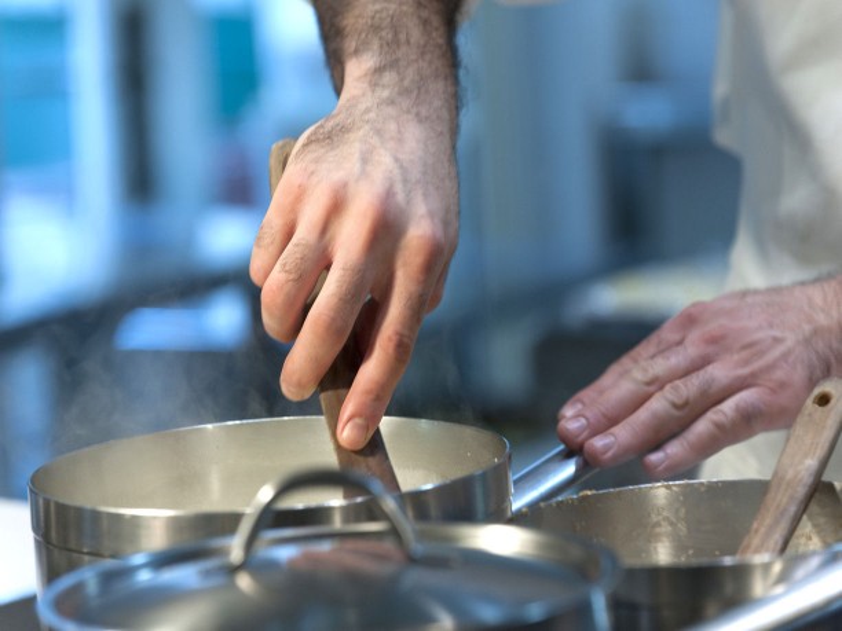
In this image, the depth of the surface at x=314, y=437 is roughly 1.13 m.
The pot handle near x=318, y=480 is at a depth of 0.78 m.
The large cooking pot near x=244, y=462 is at a depth of 1.11 m.
The wooden spoon near x=339, y=373 appears at a camera distance of 1.11 m.
Looking through the camera, the surface at x=584, y=513 is about 1.04 m away.
The range from the camera to the surface at x=340, y=308 is 1.08 m.
From the viewpoint of this photo, the surface at x=240, y=444 is 1.11 m away.
